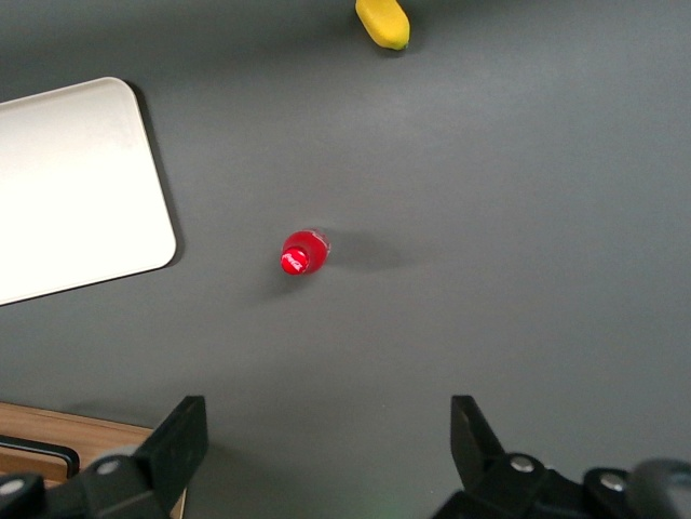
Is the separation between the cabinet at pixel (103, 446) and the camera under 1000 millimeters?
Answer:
yes
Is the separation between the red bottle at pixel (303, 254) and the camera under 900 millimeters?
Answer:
yes
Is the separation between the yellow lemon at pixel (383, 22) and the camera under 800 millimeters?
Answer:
yes
